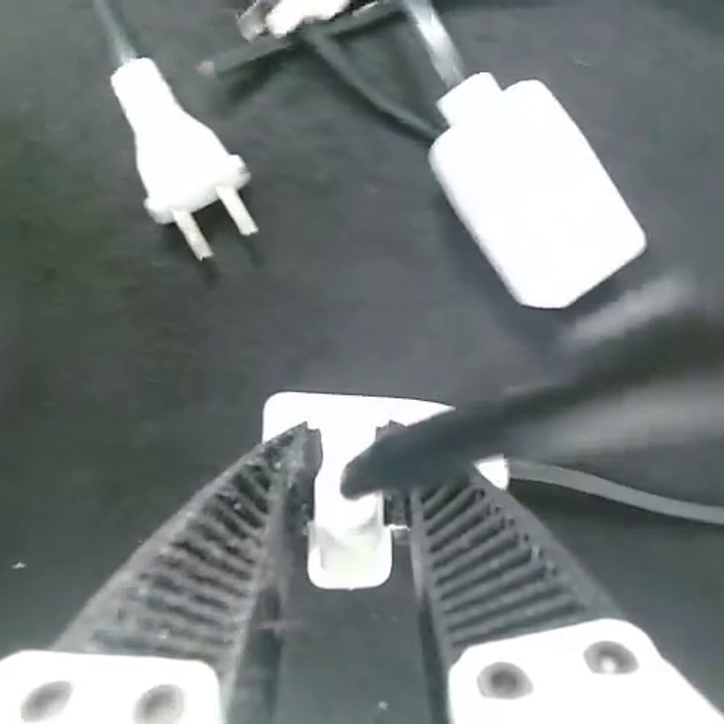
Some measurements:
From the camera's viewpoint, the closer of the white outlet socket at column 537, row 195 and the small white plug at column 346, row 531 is the small white plug.
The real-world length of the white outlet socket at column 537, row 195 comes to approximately 59 millimetres.
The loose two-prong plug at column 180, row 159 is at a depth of 168 millimetres.
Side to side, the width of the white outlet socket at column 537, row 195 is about 35 millimetres.
